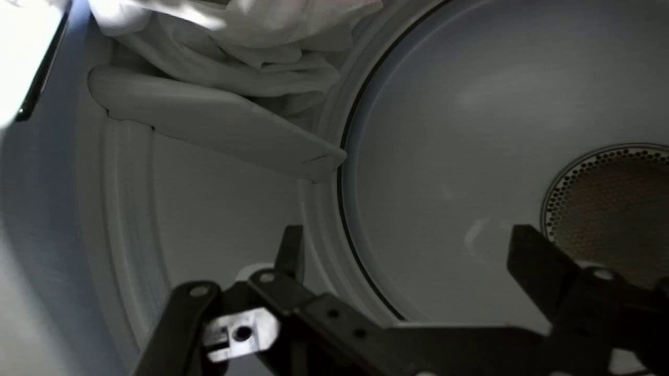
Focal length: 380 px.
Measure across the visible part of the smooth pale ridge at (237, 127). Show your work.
True size ≈ 34.4 cm
Endpoints: (88, 77), (341, 163)
Apparent size = √((341 - 88)² + (163 - 77)²) = 267 px
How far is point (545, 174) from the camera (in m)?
0.55
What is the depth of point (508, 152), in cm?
57.9
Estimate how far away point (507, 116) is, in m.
0.58
